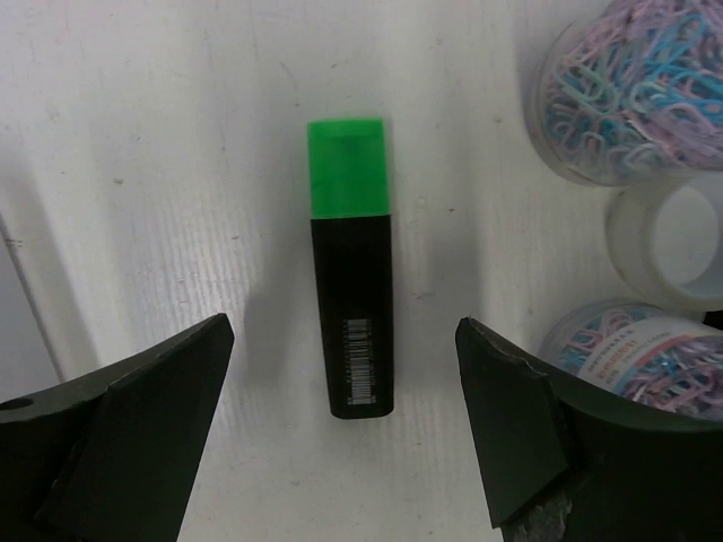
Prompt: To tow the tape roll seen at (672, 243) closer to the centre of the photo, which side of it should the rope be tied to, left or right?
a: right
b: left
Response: b

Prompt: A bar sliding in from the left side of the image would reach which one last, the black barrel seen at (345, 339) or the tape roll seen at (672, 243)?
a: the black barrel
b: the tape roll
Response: b

